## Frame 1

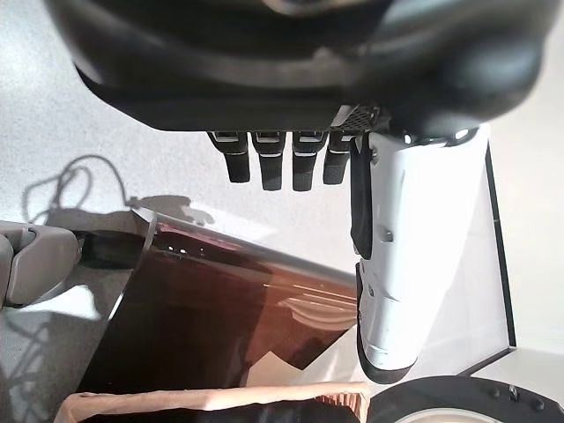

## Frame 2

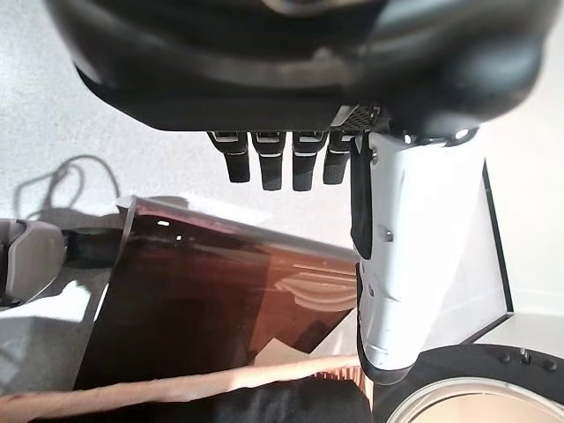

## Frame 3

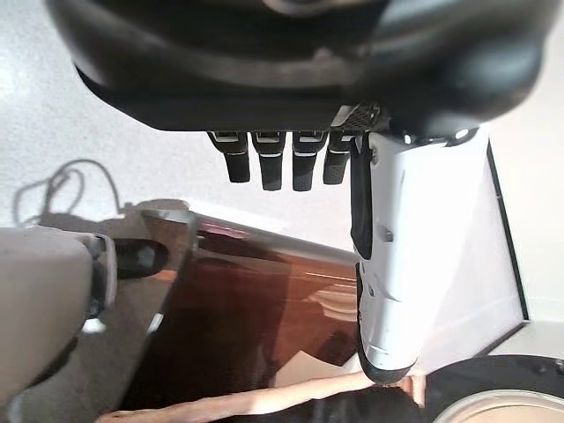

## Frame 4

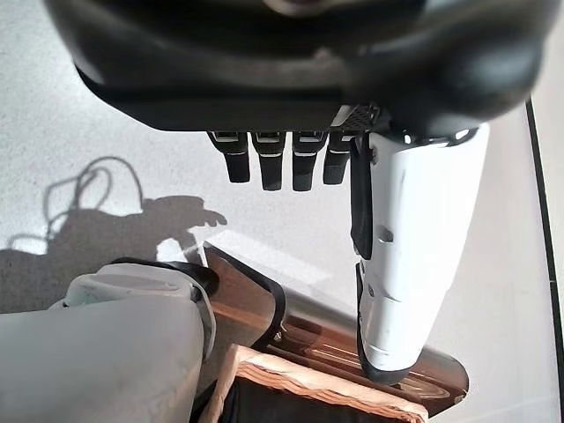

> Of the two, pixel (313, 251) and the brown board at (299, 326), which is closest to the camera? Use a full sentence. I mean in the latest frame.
Between pixel (313, 251) and the brown board at (299, 326), the lens is nearest to the brown board at (299, 326).
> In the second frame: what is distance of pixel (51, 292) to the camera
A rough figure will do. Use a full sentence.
Looking through the camera, pixel (51, 292) is about 0.4 m away.
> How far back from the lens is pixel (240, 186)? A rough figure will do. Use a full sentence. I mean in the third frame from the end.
Relative to the camera, pixel (240, 186) sits at a depth of 0.7 m.
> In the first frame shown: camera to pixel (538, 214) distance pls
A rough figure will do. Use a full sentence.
The camera's distance to pixel (538, 214) comes out to 1.3 m.
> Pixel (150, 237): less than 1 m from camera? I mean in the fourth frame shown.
yes
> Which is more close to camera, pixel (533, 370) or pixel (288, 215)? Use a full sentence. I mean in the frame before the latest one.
Of pixel (288, 215) and pixel (533, 370), the one nearer the lens is pixel (533, 370).
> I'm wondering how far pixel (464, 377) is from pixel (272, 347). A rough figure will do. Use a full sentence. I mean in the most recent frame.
Pixel (272, 347) and pixel (464, 377) are 0.3 m apart.
